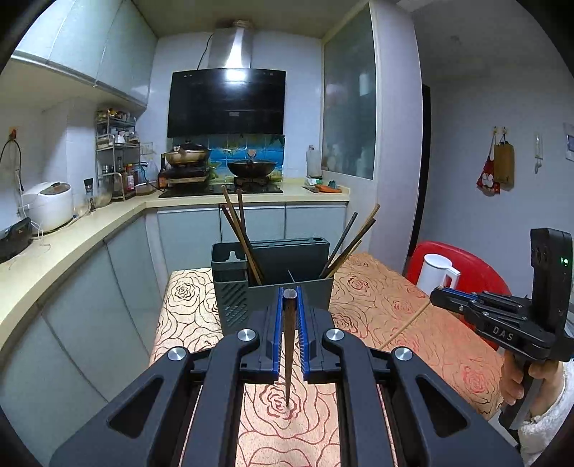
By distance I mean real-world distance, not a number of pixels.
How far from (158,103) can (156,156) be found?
442mm

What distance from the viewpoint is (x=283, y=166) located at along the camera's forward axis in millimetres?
1706

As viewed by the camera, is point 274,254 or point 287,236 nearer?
point 274,254

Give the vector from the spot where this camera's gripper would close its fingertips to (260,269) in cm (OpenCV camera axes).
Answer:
(-4.5, 1.9, 24.9)

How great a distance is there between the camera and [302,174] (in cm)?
176.5

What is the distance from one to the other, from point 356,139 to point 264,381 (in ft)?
4.396

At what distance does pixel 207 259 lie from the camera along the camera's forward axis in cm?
124.4

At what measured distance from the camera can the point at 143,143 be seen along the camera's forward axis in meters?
1.348

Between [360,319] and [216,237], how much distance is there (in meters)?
0.967

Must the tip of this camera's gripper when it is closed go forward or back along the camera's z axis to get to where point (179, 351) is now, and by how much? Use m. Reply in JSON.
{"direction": "back", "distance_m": 0.064}

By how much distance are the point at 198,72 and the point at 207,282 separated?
1504mm

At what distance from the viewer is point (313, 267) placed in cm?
42.0

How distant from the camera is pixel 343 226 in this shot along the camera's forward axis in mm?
1371

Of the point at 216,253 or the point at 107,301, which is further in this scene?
the point at 107,301

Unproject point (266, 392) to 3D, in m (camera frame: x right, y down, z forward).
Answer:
(-0.031, 0.232, 0.276)

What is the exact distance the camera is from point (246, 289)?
1.157ft

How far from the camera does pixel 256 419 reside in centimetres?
22.8

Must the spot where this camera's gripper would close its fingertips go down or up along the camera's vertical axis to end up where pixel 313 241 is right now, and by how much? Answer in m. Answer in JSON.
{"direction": "up", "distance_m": 0.029}

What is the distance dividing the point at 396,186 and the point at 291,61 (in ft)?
4.378

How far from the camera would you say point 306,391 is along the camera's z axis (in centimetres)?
28.0

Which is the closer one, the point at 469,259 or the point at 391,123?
the point at 469,259

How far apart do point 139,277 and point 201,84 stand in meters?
1.327

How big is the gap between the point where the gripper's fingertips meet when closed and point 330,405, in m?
0.251

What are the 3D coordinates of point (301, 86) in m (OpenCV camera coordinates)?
(0.121, -1.234, 1.487)

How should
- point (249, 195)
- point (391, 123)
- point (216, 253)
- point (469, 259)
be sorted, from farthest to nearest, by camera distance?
point (249, 195) > point (391, 123) > point (469, 259) > point (216, 253)

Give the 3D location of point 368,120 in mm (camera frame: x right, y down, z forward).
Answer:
(441, -635, 1007)

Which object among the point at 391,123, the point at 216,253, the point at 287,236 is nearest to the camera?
the point at 216,253
